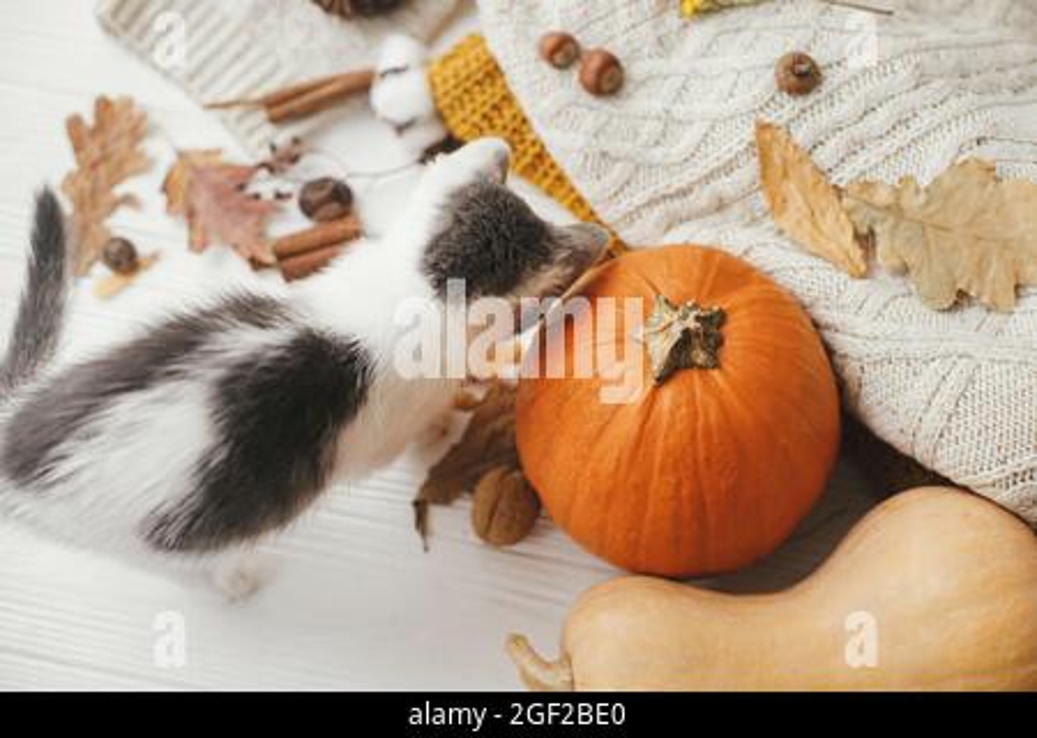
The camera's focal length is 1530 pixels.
the orange pumpkin/the dry oak leaf seen at (102, 171) closer to camera - the orange pumpkin
pixel (655, 321)/the cinnamon stick seen at (305, 95) closer to camera - pixel (655, 321)
the cotton boll/pixel (217, 342) closer to camera - pixel (217, 342)
the yellow autumn leaf seen at (805, 201) range from camera - 65cm
3D distance between the yellow autumn leaf seen at (805, 201) and the orange pumpkin seen at (678, 413) - 12cm
